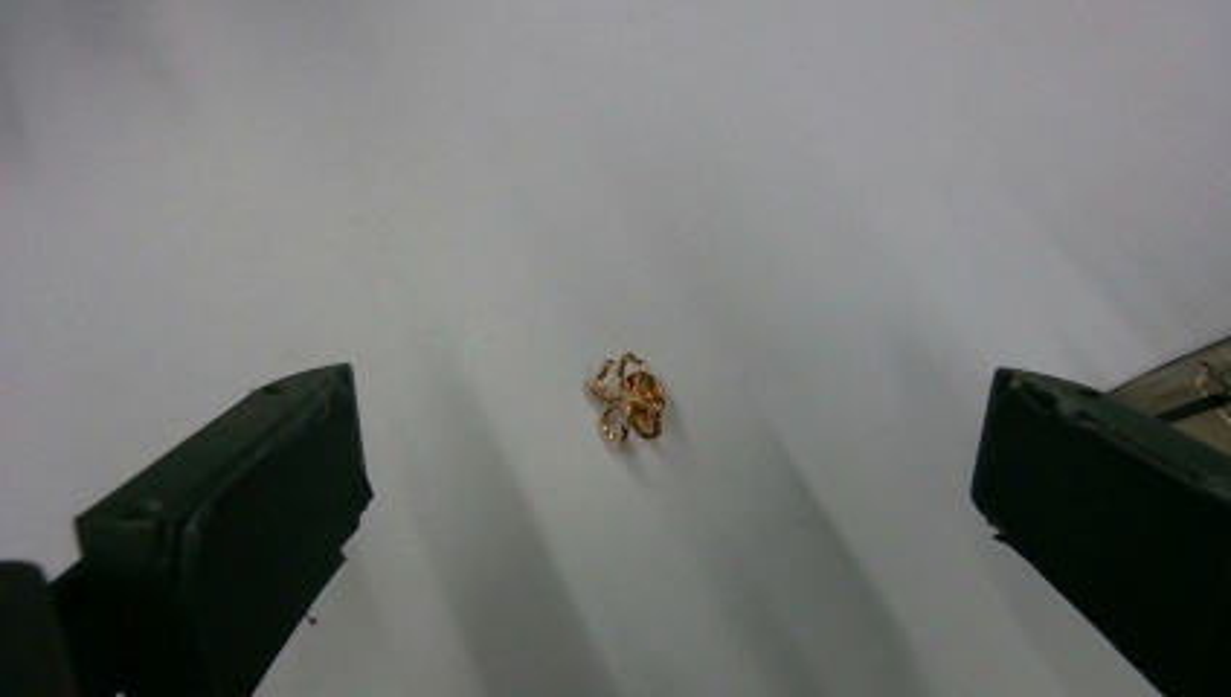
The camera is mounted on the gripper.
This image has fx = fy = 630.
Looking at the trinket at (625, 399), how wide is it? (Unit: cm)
1.2
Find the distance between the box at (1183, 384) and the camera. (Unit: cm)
10.6
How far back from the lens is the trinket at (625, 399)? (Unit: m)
0.129
